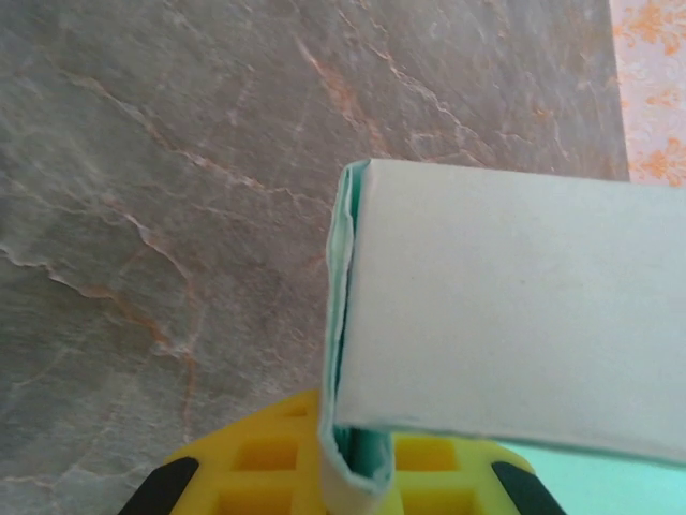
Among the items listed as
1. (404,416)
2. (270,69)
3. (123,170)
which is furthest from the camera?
(270,69)

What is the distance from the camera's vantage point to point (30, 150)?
92 mm

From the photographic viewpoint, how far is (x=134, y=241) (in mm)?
109

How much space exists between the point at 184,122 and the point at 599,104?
0.36m

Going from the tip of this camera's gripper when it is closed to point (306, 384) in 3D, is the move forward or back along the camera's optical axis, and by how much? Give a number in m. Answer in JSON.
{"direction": "forward", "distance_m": 0.062}

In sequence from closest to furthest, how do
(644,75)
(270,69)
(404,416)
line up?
(404,416) → (270,69) → (644,75)

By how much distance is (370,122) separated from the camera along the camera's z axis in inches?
6.47

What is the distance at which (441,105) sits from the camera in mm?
195

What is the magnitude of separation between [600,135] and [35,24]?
401 millimetres

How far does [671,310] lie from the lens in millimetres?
51

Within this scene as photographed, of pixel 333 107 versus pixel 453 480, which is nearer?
pixel 453 480

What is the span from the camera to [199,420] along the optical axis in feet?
0.42

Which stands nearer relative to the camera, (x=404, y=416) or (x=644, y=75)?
(x=404, y=416)

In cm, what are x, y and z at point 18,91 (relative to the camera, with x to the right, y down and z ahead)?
(-6.9, -3.6, 9.0)

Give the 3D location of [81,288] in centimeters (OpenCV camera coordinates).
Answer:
(-6.2, 0.7, 10.2)

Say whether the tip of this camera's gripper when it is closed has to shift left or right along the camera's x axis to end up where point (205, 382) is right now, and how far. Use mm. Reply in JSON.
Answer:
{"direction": "left", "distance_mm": 41}

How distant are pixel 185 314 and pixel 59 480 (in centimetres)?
4.9

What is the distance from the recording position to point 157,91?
0.358ft

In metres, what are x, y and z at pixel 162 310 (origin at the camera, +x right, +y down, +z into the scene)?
(-0.048, 0.014, 0.116)

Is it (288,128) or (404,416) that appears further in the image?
(288,128)

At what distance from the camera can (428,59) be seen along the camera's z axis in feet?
0.61

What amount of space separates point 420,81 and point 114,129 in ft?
0.43

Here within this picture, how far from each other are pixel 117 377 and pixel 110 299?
0.068 feet

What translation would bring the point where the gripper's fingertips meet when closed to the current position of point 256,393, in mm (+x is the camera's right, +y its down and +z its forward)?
(-28, 10, 47)

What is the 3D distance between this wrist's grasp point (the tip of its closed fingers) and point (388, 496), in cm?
4.0

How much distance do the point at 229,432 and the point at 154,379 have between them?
5.5cm

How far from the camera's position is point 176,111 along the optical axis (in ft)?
0.37
